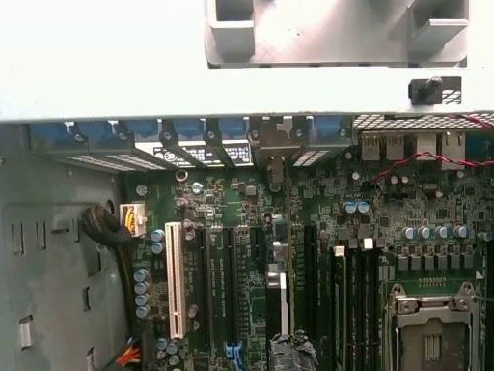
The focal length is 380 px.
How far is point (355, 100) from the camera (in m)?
0.137
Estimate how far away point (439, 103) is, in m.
0.139
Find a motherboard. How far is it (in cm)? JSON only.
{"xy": [351, 256], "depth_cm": 28.5}
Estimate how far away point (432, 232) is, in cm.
29.2
